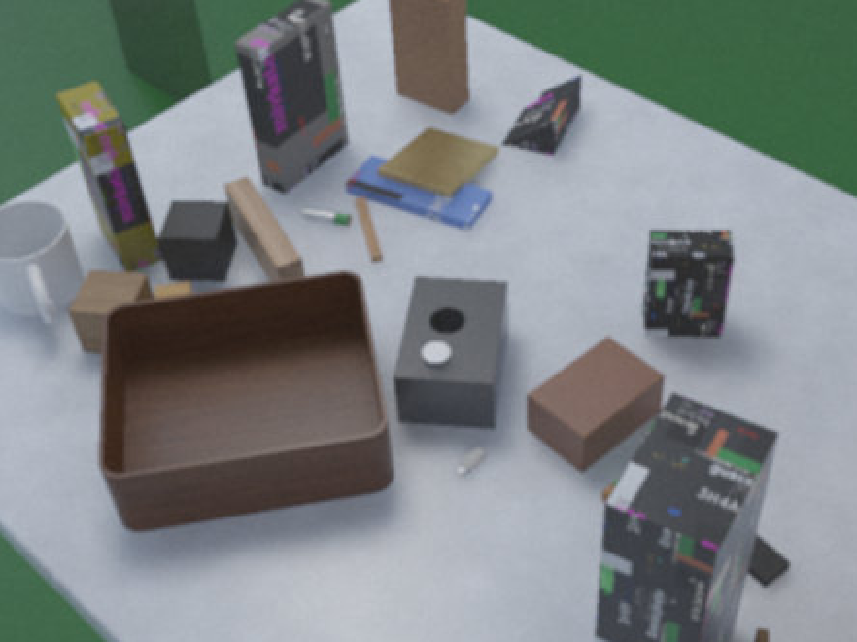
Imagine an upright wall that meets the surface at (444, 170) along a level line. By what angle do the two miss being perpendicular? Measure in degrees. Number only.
10
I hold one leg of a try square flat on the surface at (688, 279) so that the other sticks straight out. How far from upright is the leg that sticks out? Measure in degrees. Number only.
90
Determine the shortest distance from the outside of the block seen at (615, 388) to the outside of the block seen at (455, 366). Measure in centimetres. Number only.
2.4
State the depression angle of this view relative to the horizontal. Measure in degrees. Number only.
45
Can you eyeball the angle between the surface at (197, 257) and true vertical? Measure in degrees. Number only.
0
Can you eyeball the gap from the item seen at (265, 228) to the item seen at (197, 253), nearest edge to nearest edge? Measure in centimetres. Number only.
0.6
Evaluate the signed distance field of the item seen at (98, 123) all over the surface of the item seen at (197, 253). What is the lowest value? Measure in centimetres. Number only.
1.2
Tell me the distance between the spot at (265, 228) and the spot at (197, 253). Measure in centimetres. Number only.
6.1
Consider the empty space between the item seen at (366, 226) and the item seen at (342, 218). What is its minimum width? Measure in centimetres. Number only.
0.7
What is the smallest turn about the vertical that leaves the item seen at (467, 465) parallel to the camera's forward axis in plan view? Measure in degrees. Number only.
46
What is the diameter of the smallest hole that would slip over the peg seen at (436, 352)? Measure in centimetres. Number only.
2.1
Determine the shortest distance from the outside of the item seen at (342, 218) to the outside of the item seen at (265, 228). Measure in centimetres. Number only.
3.3
